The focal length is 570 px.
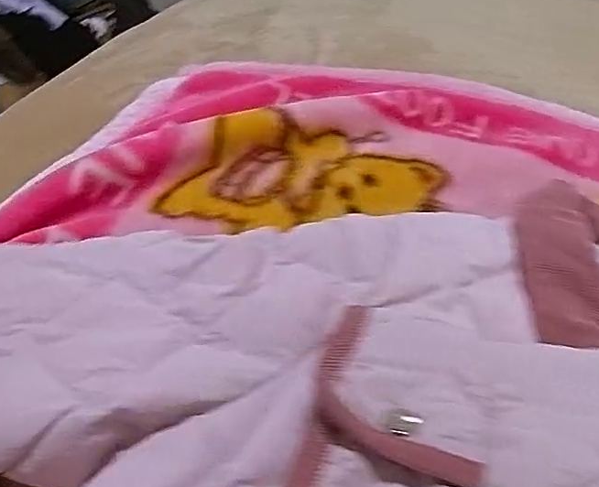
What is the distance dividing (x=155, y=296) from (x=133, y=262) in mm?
33

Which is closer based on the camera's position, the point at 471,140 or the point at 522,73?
the point at 471,140

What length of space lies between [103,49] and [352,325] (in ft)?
2.657

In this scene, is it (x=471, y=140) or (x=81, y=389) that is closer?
(x=81, y=389)

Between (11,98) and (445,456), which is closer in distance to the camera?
(445,456)

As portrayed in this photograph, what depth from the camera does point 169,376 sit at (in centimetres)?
24.8

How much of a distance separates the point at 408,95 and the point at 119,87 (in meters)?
0.394

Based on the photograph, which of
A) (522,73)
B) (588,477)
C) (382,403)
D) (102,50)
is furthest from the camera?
(102,50)

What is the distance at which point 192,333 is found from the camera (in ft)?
0.906

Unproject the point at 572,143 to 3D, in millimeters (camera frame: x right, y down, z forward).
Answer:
(270, -106, 500)

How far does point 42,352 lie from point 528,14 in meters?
1.130

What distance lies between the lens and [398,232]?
344mm

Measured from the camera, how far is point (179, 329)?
0.913 feet

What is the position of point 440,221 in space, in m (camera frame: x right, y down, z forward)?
(0.090, -0.016, 0.352)

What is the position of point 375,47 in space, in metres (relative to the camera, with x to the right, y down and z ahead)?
(0.122, -0.292, 0.799)

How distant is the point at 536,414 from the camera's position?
8.33 inches

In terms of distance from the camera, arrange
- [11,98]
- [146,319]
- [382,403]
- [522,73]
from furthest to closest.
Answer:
[11,98]
[522,73]
[146,319]
[382,403]

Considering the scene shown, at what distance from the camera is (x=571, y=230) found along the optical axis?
322 mm

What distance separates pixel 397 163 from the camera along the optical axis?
0.468 meters

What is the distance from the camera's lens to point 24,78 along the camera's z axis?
1.374 m

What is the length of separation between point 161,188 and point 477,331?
0.279 meters

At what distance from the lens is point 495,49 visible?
2.648 ft

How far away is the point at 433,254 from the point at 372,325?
0.087 meters
